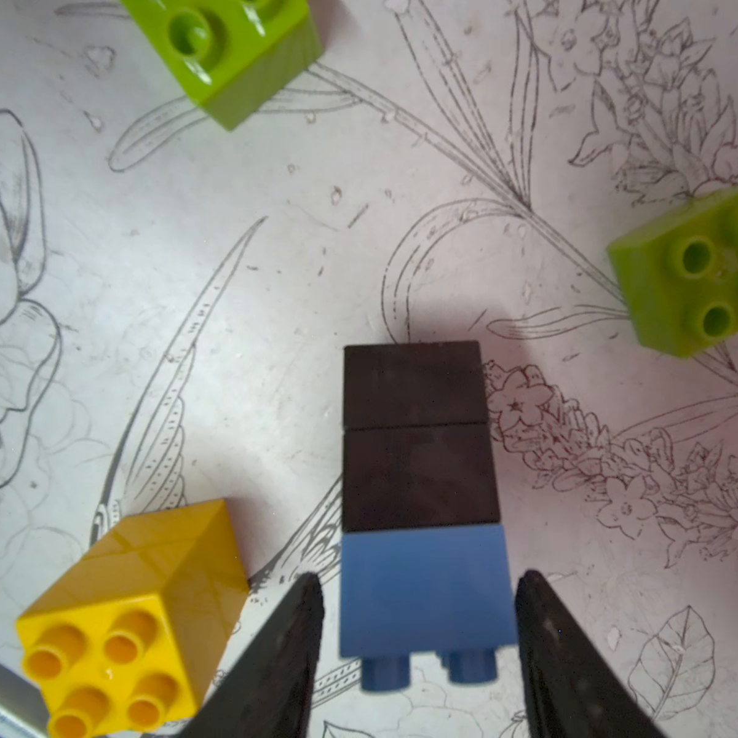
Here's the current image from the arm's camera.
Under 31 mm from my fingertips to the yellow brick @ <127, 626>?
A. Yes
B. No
B. No
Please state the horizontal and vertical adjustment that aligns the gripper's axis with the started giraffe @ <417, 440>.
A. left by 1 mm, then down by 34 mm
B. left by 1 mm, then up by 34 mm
B. left by 1 mm, then up by 34 mm
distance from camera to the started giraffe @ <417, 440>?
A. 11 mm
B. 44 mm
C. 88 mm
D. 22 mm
C. 88 mm
